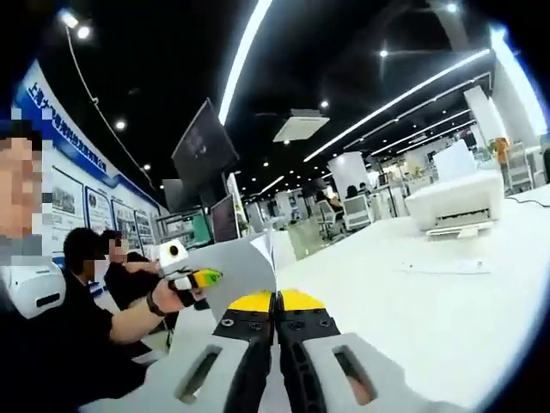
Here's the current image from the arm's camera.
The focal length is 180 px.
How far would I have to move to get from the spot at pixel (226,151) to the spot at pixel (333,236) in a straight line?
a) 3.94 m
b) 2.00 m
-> a)
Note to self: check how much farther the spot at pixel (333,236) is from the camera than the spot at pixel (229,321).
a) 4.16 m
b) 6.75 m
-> a)
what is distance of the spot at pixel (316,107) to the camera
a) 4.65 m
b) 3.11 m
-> b)
